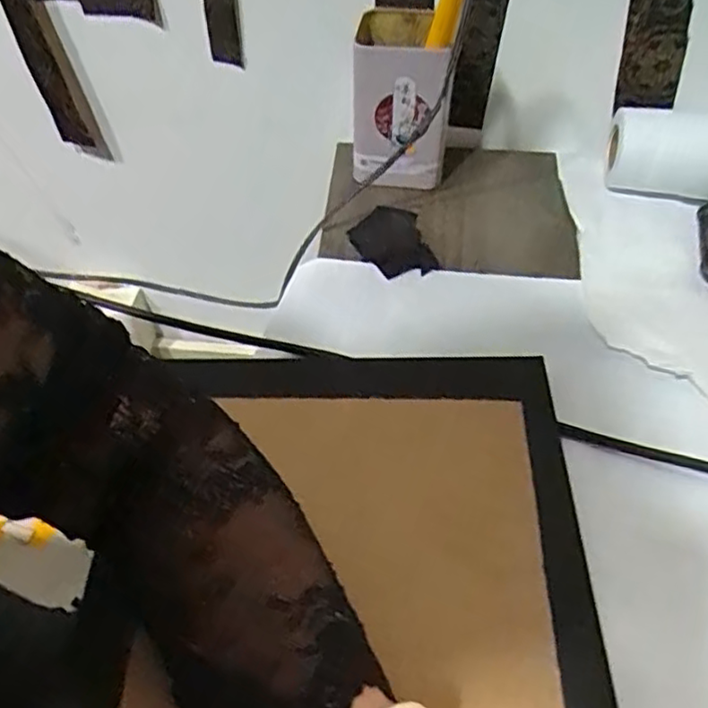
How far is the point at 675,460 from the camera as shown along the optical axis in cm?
37.7

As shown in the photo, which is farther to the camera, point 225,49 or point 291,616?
point 225,49

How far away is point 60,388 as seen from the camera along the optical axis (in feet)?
0.845

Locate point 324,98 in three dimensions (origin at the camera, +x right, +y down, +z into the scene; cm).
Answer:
(-2.3, -20.4, 53.5)

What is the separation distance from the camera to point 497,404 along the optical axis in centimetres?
39.7

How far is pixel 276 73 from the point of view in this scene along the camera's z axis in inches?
22.25

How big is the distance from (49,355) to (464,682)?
0.752 ft

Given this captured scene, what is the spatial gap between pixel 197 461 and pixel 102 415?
1.63 inches

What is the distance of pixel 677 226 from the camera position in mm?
497

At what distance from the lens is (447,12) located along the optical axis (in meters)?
0.438

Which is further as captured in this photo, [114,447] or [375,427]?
[375,427]

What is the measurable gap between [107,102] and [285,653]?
53.5 centimetres

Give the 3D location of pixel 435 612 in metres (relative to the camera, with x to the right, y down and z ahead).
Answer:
(0.040, 0.126, 0.329)

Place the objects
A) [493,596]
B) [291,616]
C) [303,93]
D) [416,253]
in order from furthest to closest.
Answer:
1. [303,93]
2. [416,253]
3. [493,596]
4. [291,616]

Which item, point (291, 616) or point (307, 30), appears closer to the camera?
point (291, 616)

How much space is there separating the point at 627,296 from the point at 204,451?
32.4cm

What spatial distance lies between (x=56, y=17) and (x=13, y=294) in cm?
40.8

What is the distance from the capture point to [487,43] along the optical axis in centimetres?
52.6

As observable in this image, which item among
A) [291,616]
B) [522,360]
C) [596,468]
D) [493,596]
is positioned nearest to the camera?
[291,616]

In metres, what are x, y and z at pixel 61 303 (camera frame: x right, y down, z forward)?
(-0.123, -0.021, 0.284)

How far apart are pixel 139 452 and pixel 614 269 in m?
0.364

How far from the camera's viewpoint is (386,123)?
510mm

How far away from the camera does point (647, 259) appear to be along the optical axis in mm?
479
